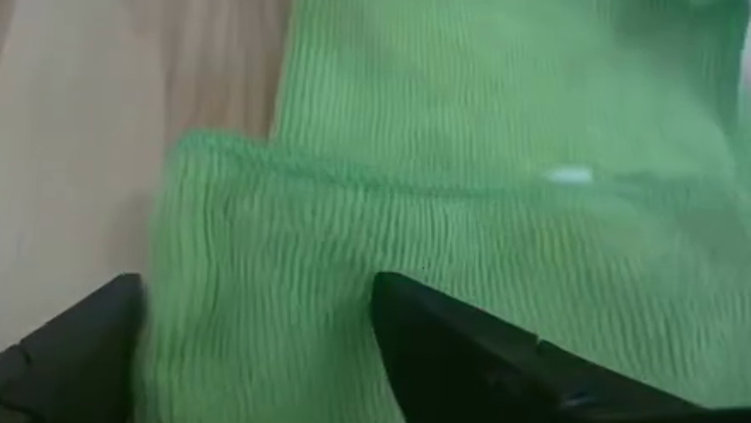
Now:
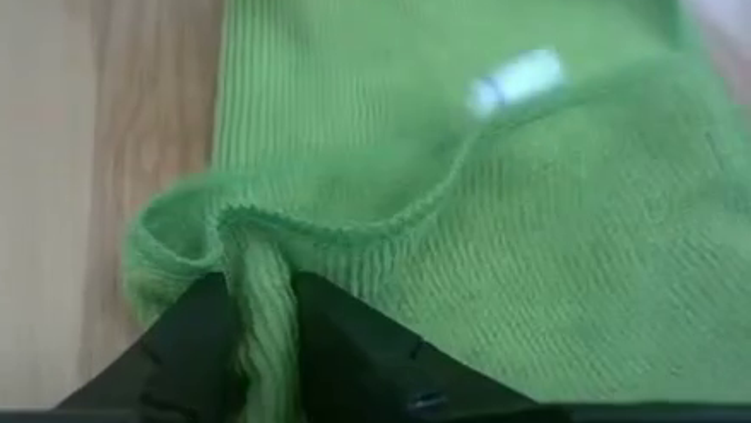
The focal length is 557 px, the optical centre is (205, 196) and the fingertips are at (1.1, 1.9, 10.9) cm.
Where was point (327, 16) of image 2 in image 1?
[389, 56]
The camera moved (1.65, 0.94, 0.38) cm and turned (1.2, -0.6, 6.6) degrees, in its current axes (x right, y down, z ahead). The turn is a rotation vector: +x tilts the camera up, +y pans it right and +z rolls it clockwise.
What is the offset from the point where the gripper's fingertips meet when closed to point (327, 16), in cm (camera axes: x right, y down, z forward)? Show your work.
Same point in image 1: (389, 56)
Lens distortion: small
Without the rotation = (389, 56) rotated by (-1.2, 0.6, -6.6) degrees = (378, 47)
Shift in x = 378 − 327 = 51 px
Pixels from centre = 378 − 205 = 173 px
Depth = (focal length × move right − pixels from centre × move ahead) ÷ shift = (557 × 1.65 − 173 × 0.38) ÷ 51 = (919.05 − 65.74) ÷ 51 = 853.31 ÷ 51 = 16.7 cm
Right of the camera = (x − centre x) × depth ÷ focal length = (327 − 205) × 16.7 ÷ 557 = 3.7 cm
Down from the camera = (y − centre y) × depth ÷ focal length = (16 − 196) × 16.7 ÷ 557 = -5.4 cm
Offset = (right, down, depth) − fingertips = (3.7, -5.4, 16.7) − (1.1, 1.9, 10.9) = (2.6, -7.3, 5.8) cm
Between the fingers? no
